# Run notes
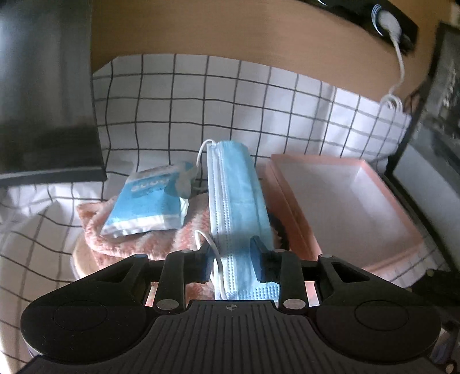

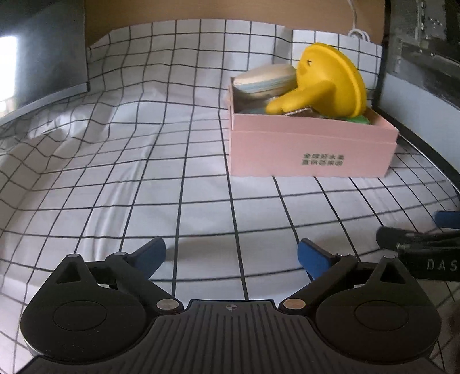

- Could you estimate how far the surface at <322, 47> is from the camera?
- About 17.5 cm.
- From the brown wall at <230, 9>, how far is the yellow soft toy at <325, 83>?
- Roughly 28.1 cm.
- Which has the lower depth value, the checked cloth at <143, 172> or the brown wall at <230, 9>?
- The nearer one is the checked cloth.
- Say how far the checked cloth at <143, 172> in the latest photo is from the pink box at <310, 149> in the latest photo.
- Roughly 18.2 cm in a straight line.
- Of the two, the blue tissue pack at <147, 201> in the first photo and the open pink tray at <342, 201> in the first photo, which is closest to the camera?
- The closer one is the blue tissue pack.
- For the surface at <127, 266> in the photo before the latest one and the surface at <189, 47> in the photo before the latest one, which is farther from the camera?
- The surface at <189, 47> in the photo before the latest one lies farther out.
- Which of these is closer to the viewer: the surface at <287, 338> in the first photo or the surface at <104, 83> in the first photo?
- The surface at <287, 338> in the first photo is nearer.
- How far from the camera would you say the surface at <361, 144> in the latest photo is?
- Maybe 19.5 cm.
